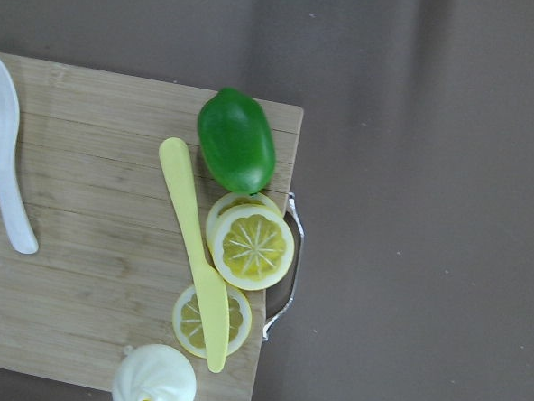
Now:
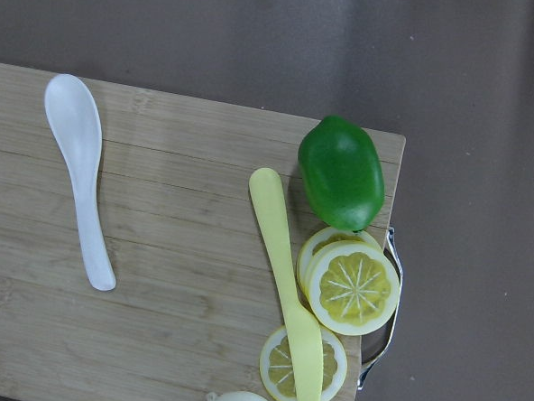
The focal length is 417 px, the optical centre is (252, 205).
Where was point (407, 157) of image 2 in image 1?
[309, 127]
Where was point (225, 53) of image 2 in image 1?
[140, 29]
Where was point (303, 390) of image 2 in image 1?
[210, 341]
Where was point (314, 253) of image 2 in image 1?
[218, 216]
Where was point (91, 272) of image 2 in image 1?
[13, 236]
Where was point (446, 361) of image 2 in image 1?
[344, 314]
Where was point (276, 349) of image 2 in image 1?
[187, 304]
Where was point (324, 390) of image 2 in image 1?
[230, 341]
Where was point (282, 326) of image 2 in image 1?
[192, 284]
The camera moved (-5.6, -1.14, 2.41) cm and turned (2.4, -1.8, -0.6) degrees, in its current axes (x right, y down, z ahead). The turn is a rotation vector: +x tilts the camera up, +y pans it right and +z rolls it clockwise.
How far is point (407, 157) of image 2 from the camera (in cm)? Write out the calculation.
In image 1: (309, 127)
Lens distortion: small
With the camera's turn undone = (309, 127) rotated by (-2.4, 1.8, 0.6) degrees = (323, 145)
Shift in x = 323 - 407 = -84 px
Pixels from centre = 323 - 252 = 71 px
Depth = (focal length * move right - pixels from centre * move ahead) / shift = (417 * (-5.6) - 71 * 2.41) / (-84) = (-2335.2 - 171.11) / (-84) = -2506.31 / (-84) = 29.8 cm
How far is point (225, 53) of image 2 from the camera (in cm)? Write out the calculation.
In image 1: (140, 29)
Lens distortion: small
With the camera's turn undone = (140, 29) rotated by (-2.4, 1.8, 0.6) degrees = (157, 49)
Shift in x = 157 - 225 = -68 px
Pixels from centre = 157 - 252 = -95 px
Depth = (focal length * move right - pixels from centre * move ahead) / shift = (417 * (-5.6) - (-95) * 2.41) / (-68) = (-2335.2 - (-228.95)) / (-68) = -2106.25 / (-68) = 31.0 cm
